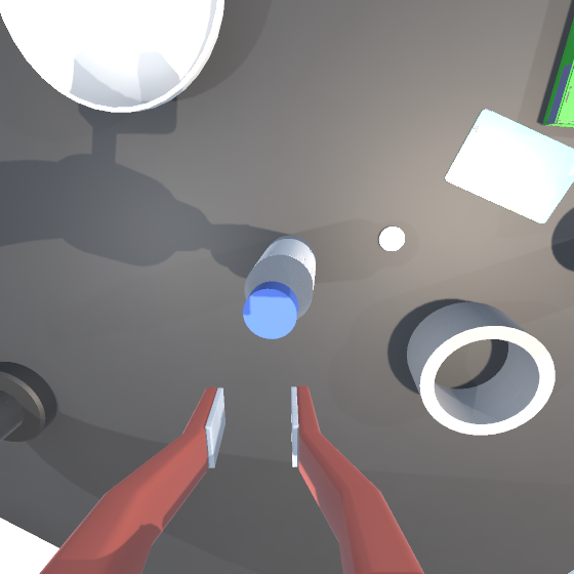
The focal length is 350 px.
Question: Distance of the card seen at 514,166 from the lens?
Answer: Close to 26.3 cm.

Question: What's the z-distance of point 229,188 from the camera?
Answer: Looks like 29.1 cm.

Question: Please tell me the depth of the bottle seen at 280,287 as seen from the camera.
Answer: Estimated at 19.4 cm.

Question: What is the depth value of point 178,367?
Answer: Roughly 35.3 cm.

